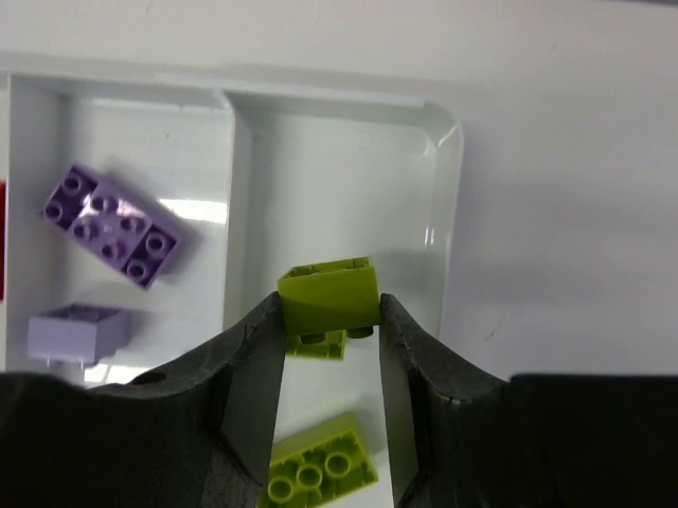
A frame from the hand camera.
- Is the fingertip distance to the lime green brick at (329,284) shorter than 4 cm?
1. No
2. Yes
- 2
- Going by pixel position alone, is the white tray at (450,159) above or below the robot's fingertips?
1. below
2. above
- 2
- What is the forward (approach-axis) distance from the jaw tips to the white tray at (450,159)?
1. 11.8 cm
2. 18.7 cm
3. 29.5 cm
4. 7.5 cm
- 4
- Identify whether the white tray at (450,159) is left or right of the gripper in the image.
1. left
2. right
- 2
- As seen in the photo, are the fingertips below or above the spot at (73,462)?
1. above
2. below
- 1
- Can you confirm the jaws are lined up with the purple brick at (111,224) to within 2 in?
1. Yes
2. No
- 2
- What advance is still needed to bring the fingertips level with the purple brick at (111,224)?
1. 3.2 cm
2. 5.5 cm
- 2
